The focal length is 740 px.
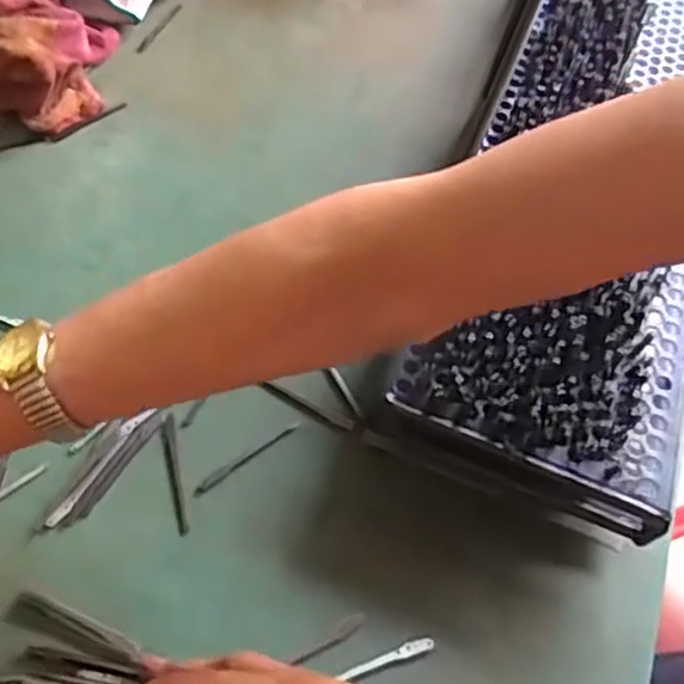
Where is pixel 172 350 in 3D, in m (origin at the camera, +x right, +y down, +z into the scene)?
(-0.072, 0.003, 0.307)

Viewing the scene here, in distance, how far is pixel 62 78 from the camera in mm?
518

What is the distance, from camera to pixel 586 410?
401mm

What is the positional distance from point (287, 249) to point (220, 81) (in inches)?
14.14

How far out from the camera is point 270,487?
43.5 cm

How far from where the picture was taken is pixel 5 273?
1.573ft

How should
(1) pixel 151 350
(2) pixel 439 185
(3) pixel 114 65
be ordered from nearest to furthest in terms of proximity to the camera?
(2) pixel 439 185, (1) pixel 151 350, (3) pixel 114 65

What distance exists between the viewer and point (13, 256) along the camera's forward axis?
484 mm

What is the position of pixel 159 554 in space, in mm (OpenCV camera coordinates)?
(-101, 111, 410)

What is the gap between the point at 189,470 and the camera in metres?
0.429

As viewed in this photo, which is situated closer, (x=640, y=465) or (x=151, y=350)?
(x=151, y=350)

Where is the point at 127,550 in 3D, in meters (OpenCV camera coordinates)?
(-0.118, 0.110, 0.407)

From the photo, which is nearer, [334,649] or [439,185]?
[439,185]

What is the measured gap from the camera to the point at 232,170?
545 millimetres

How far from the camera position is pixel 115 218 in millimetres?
503

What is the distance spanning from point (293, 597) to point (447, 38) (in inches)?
18.41

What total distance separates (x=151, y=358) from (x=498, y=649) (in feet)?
0.804

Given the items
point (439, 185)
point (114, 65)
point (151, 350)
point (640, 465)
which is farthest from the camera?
point (114, 65)

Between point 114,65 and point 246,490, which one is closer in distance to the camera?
point 246,490

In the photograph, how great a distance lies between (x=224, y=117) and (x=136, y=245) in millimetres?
143

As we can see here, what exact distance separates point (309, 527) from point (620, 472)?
6.40 inches

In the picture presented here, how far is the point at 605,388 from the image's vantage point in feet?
1.338
